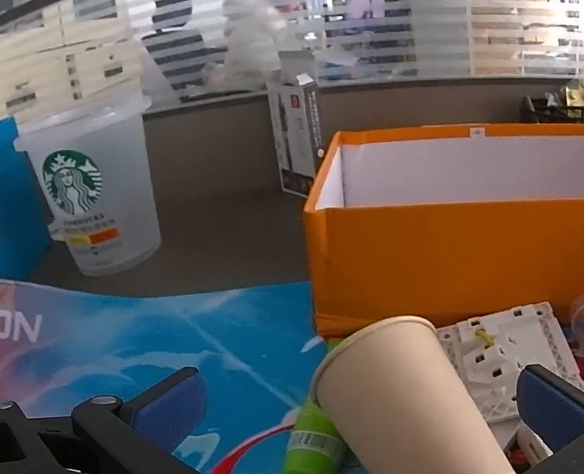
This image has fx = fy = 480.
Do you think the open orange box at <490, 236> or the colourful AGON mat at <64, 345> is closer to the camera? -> The open orange box
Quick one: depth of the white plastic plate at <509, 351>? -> 25.0 cm
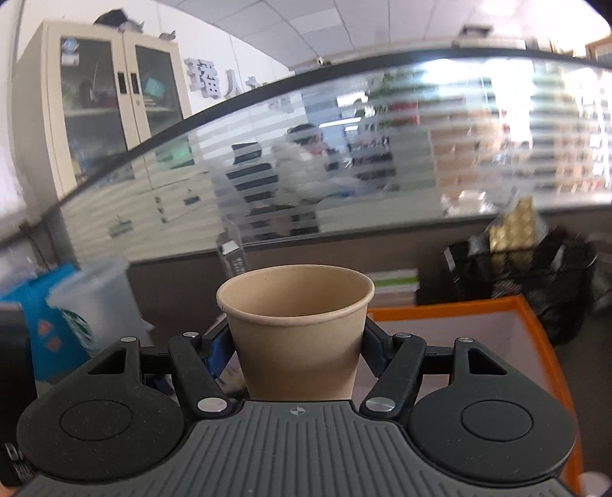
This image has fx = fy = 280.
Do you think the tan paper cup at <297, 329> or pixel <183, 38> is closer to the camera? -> The tan paper cup at <297, 329>
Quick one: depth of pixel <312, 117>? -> 33.0 cm
